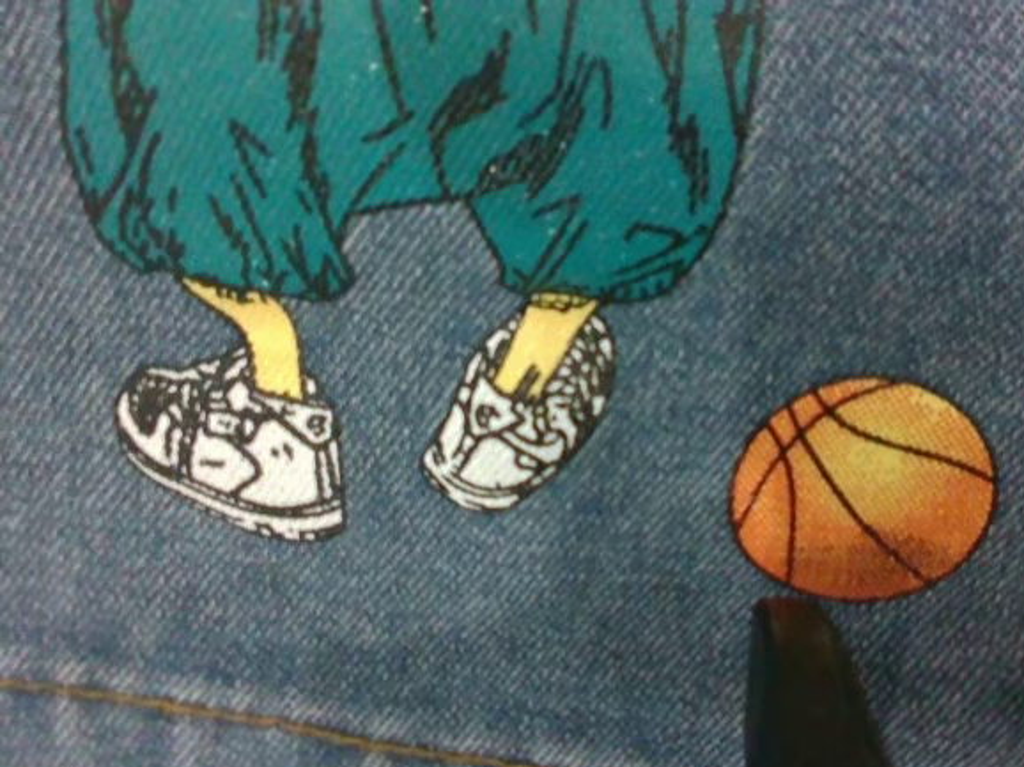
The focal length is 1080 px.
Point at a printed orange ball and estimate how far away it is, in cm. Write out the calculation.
Position in the image: (863, 488)
Edges: (732, 489), (996, 489)
Apparent size = 996 − 732 = 264 px
Actual size ≈ 2.8 cm
Distance from the camera = focal length × actual size / apparent size = 1080 × 2.8 / 264 = 11.5 cm
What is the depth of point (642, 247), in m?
0.108
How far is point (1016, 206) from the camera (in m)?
0.106
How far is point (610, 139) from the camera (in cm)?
10.3
